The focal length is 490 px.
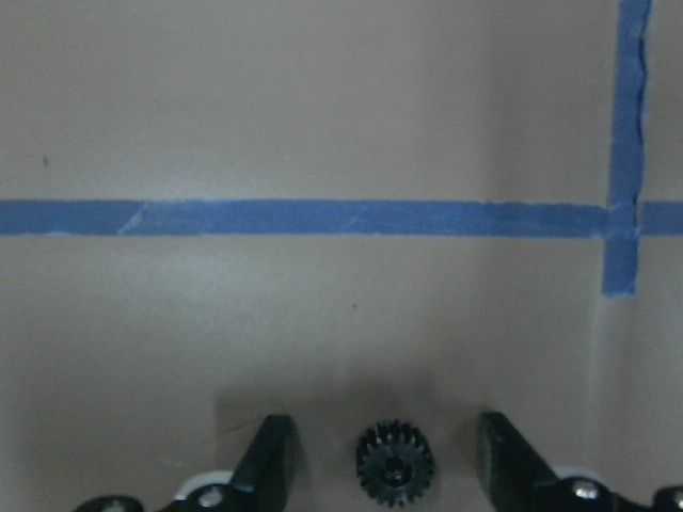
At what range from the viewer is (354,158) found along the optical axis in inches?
5.52

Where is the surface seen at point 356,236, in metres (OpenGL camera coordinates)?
(0.004, 0.006, -0.142)

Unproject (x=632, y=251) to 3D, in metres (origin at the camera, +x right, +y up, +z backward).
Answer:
(0.084, 0.002, -0.143)

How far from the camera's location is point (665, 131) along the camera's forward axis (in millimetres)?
140

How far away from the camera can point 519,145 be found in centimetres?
14.0

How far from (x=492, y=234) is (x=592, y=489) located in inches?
2.68

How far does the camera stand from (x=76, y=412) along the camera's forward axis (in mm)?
147

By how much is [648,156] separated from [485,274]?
5.7cm

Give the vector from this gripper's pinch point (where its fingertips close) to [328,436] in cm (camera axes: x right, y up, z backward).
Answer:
(-1.7, 0.4, 1.2)

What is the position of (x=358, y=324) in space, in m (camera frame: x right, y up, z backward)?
(0.004, -0.020, -0.145)

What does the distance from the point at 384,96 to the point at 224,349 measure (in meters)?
0.09

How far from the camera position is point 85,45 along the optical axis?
13.7cm

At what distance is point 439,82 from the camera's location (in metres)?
0.14

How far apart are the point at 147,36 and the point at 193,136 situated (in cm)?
3.0

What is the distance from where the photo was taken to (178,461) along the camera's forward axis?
14.8 cm

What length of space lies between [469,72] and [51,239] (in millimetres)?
127

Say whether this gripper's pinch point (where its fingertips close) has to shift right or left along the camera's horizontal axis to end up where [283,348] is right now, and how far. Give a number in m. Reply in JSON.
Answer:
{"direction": "left", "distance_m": 0.030}

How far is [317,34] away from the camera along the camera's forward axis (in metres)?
0.14

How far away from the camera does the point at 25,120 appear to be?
138mm

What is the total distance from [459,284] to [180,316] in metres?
0.08

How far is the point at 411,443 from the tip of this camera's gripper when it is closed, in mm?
20
